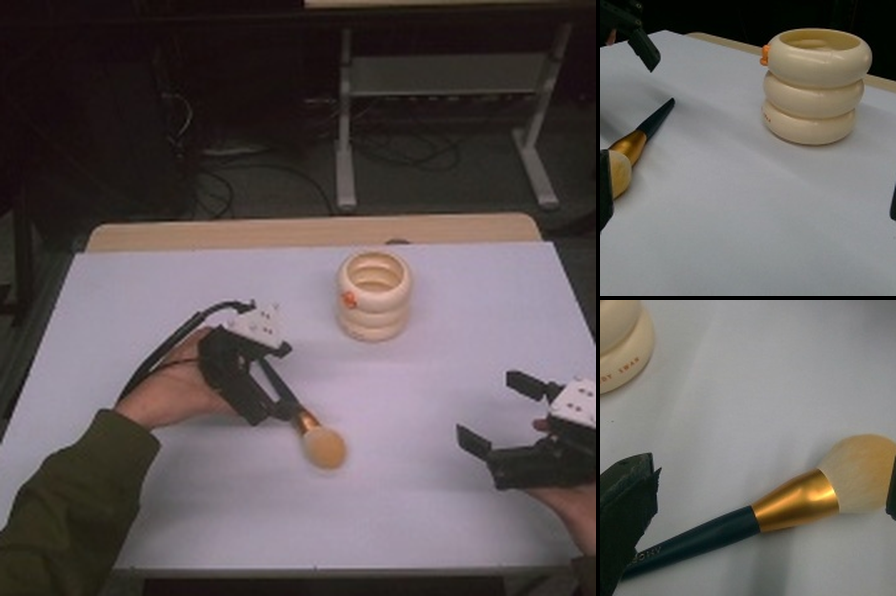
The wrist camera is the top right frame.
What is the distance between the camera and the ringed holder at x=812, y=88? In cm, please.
About 26.6 cm from the camera.

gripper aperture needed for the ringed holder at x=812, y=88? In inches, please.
I'd estimate 3.8 in.

